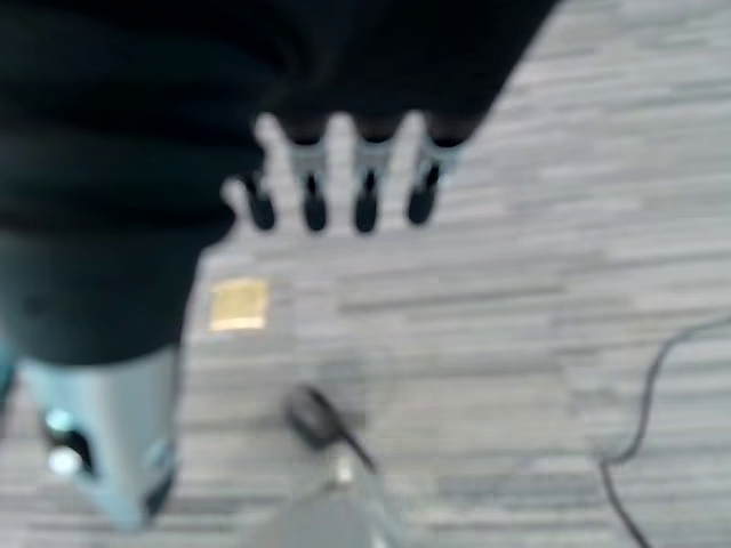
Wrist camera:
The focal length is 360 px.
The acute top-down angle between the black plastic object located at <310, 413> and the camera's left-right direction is 42 degrees.
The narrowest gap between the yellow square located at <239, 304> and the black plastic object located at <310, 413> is 12 cm.
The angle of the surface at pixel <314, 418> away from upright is 88 degrees.
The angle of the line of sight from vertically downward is 27 degrees.
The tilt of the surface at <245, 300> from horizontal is 1 degree.
